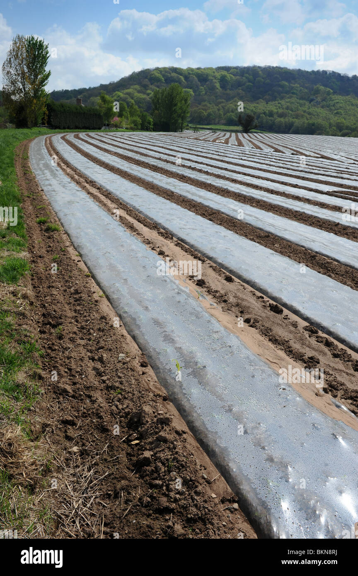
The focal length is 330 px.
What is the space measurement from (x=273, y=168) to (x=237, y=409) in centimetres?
1417

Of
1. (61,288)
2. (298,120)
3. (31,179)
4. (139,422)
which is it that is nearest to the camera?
(139,422)

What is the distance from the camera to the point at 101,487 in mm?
2141

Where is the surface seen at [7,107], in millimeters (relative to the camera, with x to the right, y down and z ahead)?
(-18159, -19081, 35281)

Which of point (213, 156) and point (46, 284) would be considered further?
point (213, 156)

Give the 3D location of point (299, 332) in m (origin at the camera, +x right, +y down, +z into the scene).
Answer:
(1.33, 0.49, 3.68)

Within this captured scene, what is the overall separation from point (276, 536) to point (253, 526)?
13 cm

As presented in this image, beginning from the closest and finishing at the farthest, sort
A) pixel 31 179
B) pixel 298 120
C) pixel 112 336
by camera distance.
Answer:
pixel 112 336 → pixel 31 179 → pixel 298 120

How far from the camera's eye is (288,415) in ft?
8.55

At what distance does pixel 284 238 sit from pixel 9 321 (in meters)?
4.84

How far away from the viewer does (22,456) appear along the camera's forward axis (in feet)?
7.16

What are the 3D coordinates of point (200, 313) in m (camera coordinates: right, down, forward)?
(0.25, 0.29, 3.89)

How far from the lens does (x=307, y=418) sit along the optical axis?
2596mm

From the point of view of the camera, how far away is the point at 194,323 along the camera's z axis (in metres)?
3.71

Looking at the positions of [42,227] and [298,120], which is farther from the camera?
[298,120]

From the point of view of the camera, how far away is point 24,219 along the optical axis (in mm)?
6762

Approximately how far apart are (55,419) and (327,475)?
6.53ft

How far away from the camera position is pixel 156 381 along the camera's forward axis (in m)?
3.02

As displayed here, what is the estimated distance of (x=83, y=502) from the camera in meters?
2.04

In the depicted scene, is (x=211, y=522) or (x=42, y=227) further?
(x=42, y=227)

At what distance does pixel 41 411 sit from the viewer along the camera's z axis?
8.66 ft

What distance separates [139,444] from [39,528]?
2.60 feet
